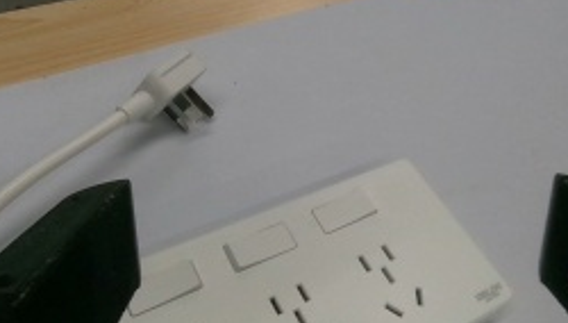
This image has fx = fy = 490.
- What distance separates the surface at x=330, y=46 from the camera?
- Around 342 millimeters
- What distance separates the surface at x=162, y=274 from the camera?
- Around 199 millimeters
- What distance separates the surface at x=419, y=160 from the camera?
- Around 289 millimeters
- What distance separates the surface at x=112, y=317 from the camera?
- Around 87 millimeters
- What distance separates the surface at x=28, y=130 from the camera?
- Around 267 millimeters
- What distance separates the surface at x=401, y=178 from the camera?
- Around 247 millimeters
